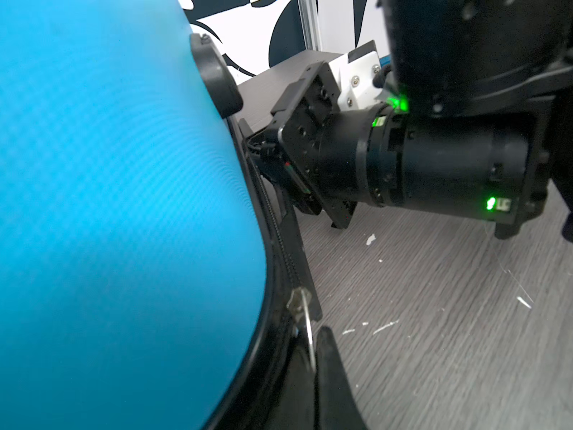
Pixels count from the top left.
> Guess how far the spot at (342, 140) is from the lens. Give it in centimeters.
Close to 13.4 centimeters.
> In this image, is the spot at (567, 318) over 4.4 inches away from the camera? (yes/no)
Yes.
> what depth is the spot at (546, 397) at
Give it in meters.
Maybe 0.124 meters.
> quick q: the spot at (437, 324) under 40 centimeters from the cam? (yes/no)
Yes.
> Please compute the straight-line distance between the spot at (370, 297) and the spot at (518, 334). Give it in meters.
approx 0.095 meters
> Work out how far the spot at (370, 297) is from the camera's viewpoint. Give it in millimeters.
Approximately 186 millimeters.
